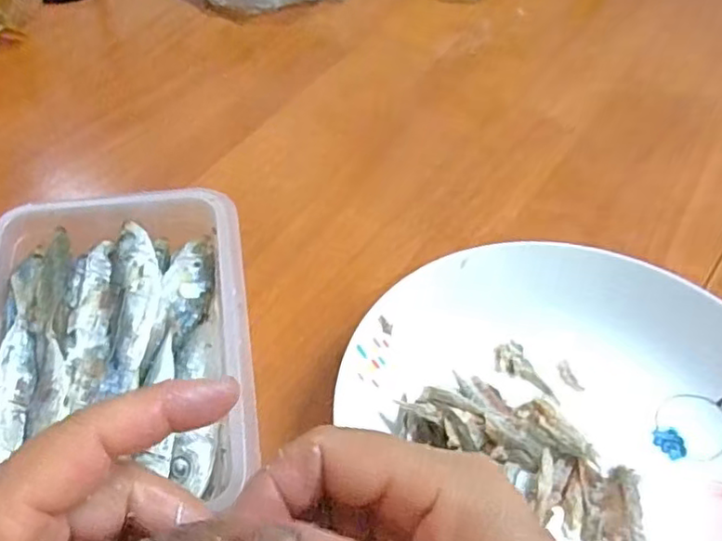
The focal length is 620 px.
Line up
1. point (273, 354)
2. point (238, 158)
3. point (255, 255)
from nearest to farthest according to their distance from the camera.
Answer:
point (273, 354) < point (255, 255) < point (238, 158)

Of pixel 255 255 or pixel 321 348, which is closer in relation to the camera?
pixel 321 348

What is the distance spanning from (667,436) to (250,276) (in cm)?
22.2

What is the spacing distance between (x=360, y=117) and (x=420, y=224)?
10.9 centimetres

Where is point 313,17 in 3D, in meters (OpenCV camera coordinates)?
(-0.045, -0.205, 0.540)

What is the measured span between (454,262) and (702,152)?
21.4cm

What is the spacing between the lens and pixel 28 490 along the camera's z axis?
0.141 m

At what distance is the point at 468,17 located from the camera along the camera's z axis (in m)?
0.547

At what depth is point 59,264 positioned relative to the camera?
0.953 ft

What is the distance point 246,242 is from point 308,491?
218mm

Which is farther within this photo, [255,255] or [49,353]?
[255,255]

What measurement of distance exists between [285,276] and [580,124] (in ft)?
0.766

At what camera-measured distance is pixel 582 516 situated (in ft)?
0.915

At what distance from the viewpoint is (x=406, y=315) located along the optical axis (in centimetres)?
31.7

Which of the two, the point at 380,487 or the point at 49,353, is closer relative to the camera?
the point at 380,487

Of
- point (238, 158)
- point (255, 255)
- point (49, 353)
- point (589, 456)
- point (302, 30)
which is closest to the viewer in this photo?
point (49, 353)

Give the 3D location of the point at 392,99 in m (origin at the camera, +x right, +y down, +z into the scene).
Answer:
(0.017, -0.118, 0.469)

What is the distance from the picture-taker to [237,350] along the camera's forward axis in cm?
27.2

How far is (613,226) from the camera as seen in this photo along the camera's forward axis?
0.404m

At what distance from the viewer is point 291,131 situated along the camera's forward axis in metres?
0.447

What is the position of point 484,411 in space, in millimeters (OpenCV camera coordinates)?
(53, 66, 292)

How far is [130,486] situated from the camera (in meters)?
0.173

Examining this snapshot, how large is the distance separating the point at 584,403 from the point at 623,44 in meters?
0.330
